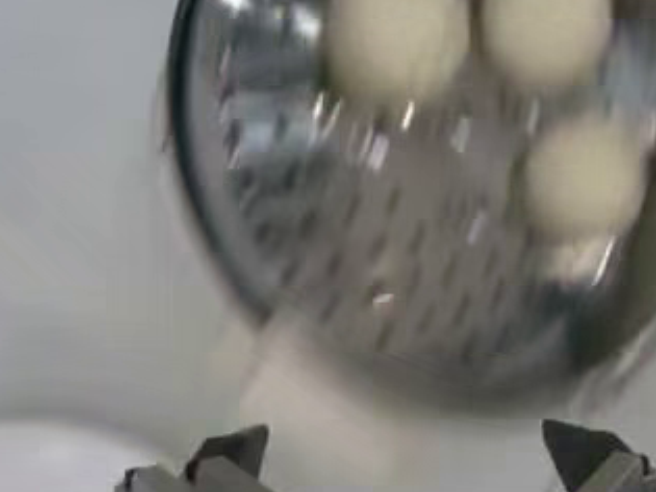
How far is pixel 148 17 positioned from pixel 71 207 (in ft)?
0.44

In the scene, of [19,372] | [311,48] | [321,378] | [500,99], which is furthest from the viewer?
[19,372]

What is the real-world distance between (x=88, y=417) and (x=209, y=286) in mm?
114

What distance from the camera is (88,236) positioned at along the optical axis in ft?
1.47

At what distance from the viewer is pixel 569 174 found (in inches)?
14.67

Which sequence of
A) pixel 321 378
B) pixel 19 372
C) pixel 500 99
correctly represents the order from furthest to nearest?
1. pixel 19 372
2. pixel 500 99
3. pixel 321 378

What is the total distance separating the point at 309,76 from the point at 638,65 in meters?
0.21

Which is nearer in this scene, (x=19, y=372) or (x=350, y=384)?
(x=350, y=384)

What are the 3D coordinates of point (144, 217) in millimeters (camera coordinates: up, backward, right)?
(18, -461, -119)

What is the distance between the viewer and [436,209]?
0.38 metres

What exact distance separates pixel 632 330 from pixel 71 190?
0.34m

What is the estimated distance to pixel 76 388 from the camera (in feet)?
1.46

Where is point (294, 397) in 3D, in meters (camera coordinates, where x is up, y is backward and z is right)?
(-0.065, -0.294, -0.014)

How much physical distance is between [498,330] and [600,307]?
58mm

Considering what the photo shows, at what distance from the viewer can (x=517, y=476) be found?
22.21 inches

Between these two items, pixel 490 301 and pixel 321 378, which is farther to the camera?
pixel 490 301

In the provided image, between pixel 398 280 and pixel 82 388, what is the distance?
0.727 feet

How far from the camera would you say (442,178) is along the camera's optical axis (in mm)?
378

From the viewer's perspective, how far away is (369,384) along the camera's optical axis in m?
0.30

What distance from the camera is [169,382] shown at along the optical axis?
465 mm

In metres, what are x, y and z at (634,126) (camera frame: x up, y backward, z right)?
(0.071, -0.397, 0.182)

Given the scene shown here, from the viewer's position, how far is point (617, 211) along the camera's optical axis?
1.220ft

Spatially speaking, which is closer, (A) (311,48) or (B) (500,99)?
(A) (311,48)
